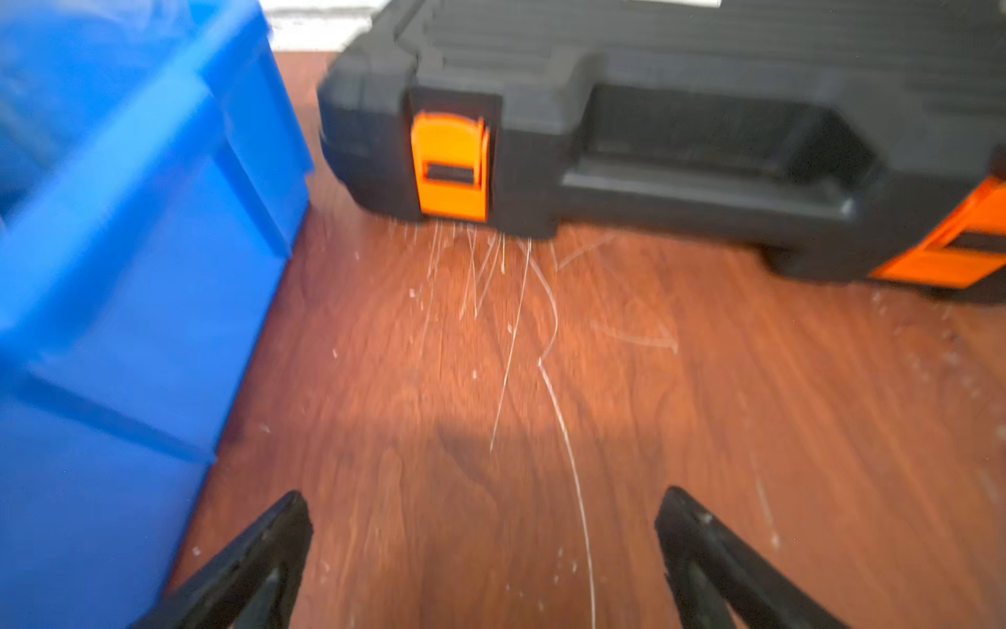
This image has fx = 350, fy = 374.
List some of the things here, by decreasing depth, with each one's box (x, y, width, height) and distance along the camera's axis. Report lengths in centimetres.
1. black tool case: [318, 0, 688, 301]; 15.4 cm
2. blue plastic bin: [0, 0, 312, 627]; 14.7 cm

